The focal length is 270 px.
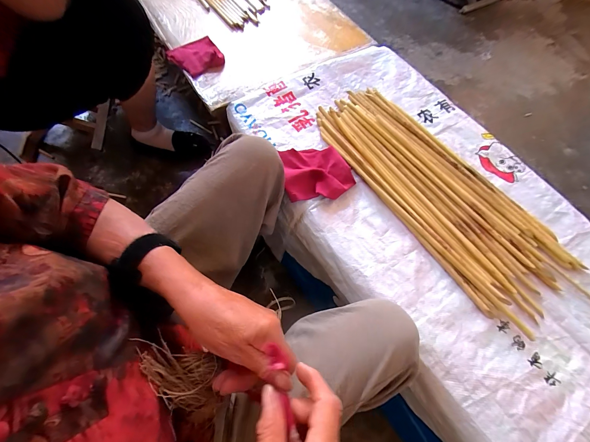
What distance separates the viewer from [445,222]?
18.74 inches

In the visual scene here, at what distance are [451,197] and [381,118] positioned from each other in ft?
0.694

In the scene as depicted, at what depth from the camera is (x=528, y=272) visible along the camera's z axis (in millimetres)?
444

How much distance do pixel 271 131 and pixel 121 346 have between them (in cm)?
46.1

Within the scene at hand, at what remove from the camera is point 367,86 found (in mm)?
622

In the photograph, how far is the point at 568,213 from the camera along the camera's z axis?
0.494 m

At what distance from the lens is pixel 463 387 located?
376 millimetres

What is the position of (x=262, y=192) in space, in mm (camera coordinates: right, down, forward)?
(-51, -45, 419)

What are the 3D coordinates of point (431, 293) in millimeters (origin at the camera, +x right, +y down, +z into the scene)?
(223, 119, 434)

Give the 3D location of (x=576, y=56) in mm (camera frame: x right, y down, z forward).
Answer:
(1132, -663, 1068)

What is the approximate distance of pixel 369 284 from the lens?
433 millimetres

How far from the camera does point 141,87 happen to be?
0.666 meters

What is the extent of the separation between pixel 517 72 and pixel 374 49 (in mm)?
769

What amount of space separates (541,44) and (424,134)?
106.3 centimetres

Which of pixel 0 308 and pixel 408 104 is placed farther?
pixel 408 104

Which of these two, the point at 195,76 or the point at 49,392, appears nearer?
the point at 49,392

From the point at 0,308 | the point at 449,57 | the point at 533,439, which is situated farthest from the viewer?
the point at 449,57

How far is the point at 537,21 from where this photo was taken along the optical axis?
1141mm

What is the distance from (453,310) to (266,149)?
39.3 cm

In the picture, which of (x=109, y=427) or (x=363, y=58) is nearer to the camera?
(x=109, y=427)

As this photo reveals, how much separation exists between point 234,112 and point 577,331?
0.731m

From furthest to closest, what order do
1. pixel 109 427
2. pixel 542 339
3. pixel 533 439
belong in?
pixel 542 339
pixel 533 439
pixel 109 427

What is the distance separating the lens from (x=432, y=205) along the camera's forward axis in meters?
0.488
